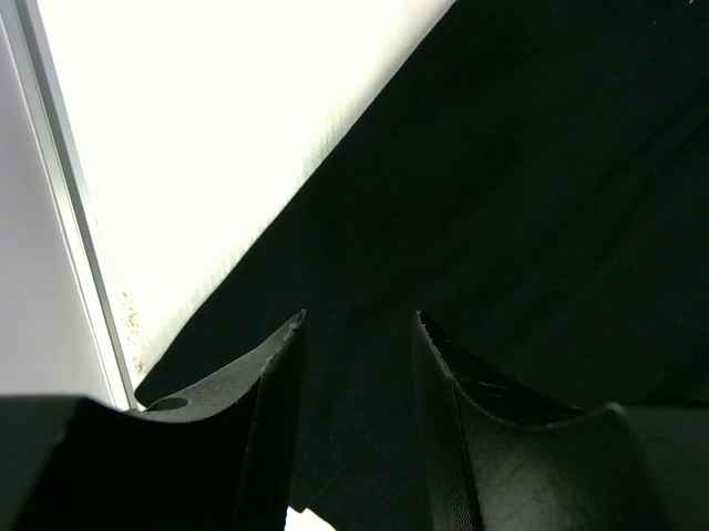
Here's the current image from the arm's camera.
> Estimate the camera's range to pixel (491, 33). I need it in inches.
It's roughly 7.2 in from the lens.
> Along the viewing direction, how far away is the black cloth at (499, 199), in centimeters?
Close to 19.9 cm.
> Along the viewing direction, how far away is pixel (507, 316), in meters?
Its depth is about 0.212 m.
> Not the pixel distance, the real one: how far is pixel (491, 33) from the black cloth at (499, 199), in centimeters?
Straight line: 7.1 cm.
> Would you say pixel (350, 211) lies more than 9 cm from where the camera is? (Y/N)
Y
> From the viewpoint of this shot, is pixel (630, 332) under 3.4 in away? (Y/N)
N
